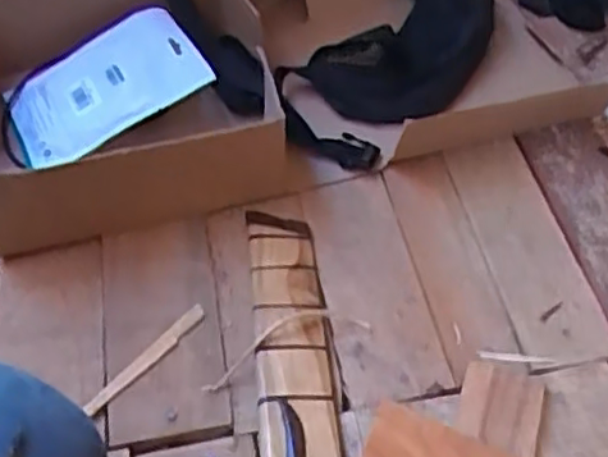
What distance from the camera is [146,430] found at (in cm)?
60.6

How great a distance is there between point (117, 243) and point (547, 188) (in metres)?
0.401

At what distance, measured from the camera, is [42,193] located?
0.666m

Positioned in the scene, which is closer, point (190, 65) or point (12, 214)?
point (12, 214)

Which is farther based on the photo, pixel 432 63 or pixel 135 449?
pixel 432 63

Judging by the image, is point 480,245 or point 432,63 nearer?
point 480,245

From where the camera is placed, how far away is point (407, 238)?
72.3cm

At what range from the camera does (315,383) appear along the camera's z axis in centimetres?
60.3

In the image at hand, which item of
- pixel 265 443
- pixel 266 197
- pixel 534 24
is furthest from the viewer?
pixel 534 24

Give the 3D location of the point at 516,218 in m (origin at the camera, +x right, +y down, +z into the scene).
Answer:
(0.199, -0.010, 0.736)

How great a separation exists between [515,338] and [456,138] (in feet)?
0.718

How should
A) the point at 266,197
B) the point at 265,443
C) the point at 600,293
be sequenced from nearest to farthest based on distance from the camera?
the point at 265,443, the point at 600,293, the point at 266,197

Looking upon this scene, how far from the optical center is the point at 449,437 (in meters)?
0.544

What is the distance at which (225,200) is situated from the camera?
74.1 centimetres

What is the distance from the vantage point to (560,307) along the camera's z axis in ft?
2.130

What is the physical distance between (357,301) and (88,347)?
8.69 inches

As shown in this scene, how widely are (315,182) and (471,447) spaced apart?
1.056 feet

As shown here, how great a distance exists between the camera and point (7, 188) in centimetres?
66.6

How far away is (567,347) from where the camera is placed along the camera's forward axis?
0.631m

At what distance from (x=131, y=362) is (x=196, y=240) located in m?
0.149

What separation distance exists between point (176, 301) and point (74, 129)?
23.9 cm

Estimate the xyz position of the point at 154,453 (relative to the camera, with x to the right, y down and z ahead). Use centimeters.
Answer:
(-10.8, 16.3, 59.4)

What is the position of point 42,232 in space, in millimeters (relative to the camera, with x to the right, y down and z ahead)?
(-219, 3, 699)
